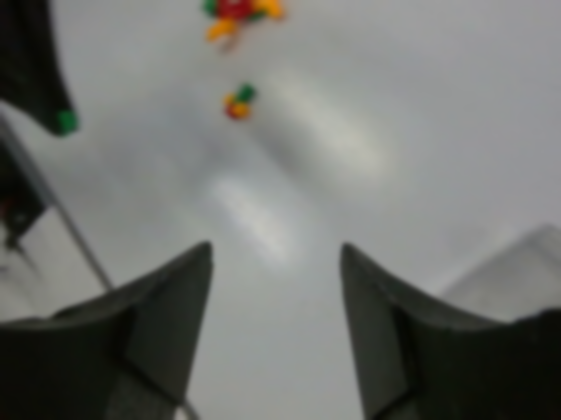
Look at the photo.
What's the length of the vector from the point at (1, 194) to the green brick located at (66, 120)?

45 cm

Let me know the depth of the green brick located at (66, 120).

24 cm

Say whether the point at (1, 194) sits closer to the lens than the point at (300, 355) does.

no

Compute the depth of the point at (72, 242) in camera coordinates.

52 cm

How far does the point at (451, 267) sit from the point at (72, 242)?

53 cm

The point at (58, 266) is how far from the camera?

53 cm

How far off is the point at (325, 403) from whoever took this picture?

38 cm

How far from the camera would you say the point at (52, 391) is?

6 cm

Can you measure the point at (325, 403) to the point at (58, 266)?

45 cm

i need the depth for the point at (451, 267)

35 cm

